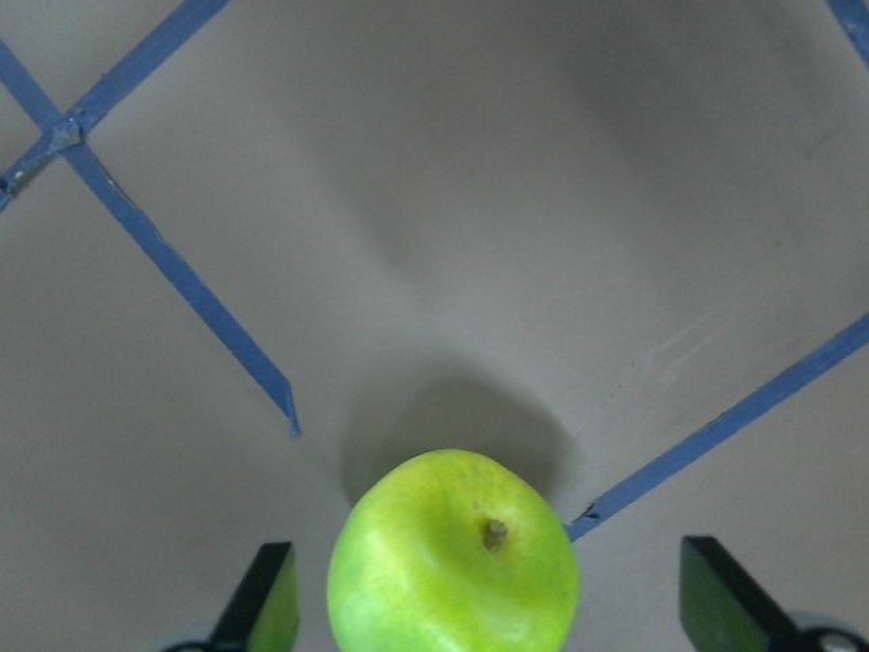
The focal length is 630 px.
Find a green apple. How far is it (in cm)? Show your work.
Position in the image: (454, 560)
Edge pixels: (334, 550), (572, 550)
Apparent span = 572 - 334 = 238 px
Real span ≈ 8.0 cm
Distance = focal length × real span / apparent span = 630 × 8.0 / 238 = 21.2 cm
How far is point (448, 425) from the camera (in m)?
0.246
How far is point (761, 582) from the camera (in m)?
0.257
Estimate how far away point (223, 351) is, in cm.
24.1
